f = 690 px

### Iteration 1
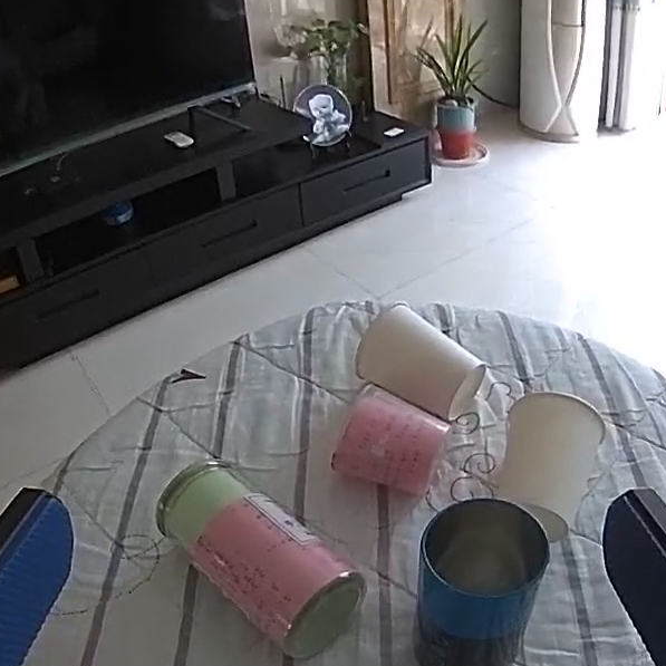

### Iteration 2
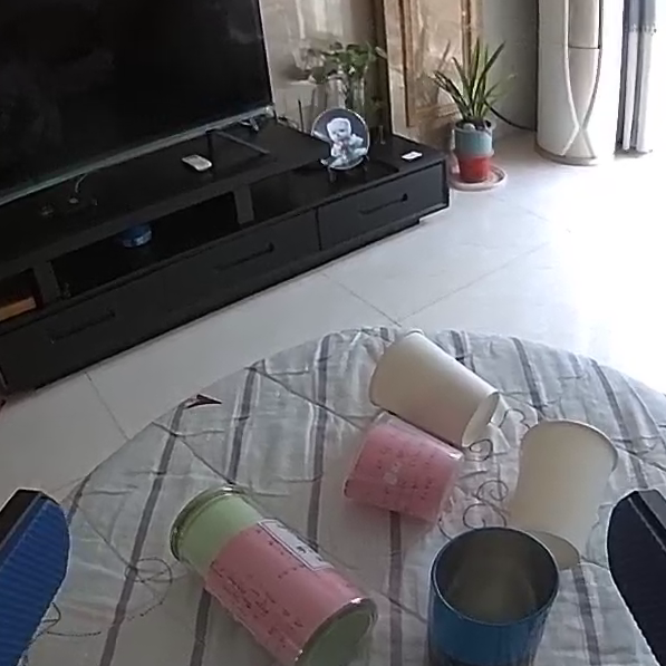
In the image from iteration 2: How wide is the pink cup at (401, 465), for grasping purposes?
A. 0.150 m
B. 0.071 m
B.

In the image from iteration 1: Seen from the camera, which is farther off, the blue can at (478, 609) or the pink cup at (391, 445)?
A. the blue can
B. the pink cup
B.

